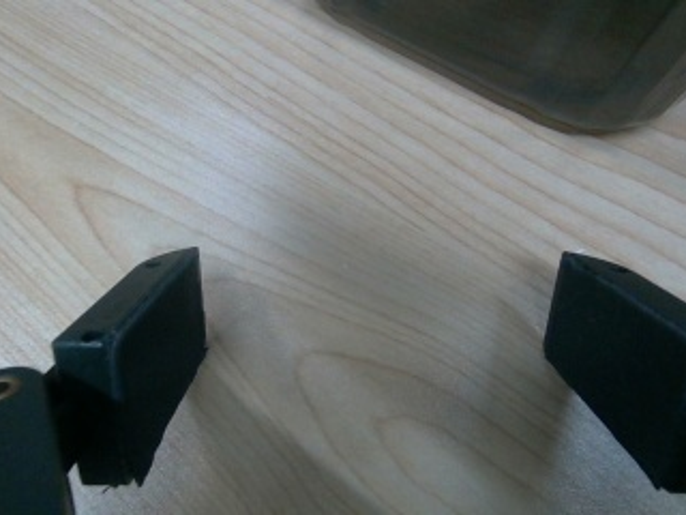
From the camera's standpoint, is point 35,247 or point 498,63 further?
point 498,63

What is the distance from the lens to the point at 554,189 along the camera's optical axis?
124 millimetres

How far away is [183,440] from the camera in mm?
92

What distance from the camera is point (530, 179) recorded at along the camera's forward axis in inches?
4.93

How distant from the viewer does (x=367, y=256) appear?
0.113 meters

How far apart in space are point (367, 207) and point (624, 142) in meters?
0.076

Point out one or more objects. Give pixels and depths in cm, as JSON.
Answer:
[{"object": "container", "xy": [562, 54], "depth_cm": 11.9}]

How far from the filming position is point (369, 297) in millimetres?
108

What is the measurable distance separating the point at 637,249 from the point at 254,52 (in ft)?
0.403

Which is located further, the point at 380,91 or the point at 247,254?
the point at 380,91

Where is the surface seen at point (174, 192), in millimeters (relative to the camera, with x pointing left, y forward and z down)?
(44, 120, -17)

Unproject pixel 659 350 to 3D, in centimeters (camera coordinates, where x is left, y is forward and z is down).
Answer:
(-4.4, 6.6, 1.3)

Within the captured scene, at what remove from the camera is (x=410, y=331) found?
104 mm

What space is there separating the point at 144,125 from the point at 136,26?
0.151 ft

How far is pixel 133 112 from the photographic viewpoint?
0.134 meters

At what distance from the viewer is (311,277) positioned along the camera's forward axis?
110mm

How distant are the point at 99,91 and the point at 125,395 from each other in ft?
0.365

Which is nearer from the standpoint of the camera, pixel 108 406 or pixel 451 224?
pixel 108 406
